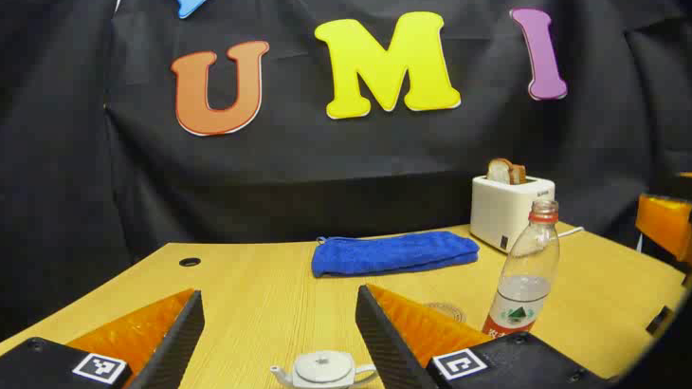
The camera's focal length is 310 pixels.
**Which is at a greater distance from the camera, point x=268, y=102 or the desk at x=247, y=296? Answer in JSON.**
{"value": "point x=268, y=102"}

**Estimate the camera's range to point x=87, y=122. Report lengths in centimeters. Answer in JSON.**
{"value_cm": 65.1}

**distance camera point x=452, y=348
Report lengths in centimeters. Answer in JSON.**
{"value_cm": 9.2}

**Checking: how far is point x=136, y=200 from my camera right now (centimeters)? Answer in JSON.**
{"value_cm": 77.2}

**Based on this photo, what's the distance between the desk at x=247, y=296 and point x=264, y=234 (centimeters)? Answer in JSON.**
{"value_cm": 30.5}

